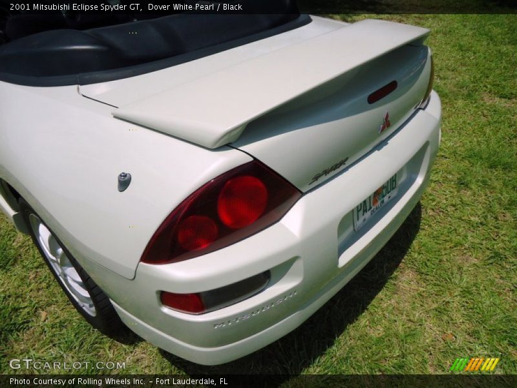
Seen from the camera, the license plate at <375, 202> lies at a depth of 78.3 in.
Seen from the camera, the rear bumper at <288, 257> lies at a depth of 65.2 in.
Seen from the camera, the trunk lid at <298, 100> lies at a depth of 67.6 in.
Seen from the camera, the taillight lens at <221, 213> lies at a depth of 63.4 in.
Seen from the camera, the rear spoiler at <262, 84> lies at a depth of 66.9 in.
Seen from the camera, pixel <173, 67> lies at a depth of 80.1 in.
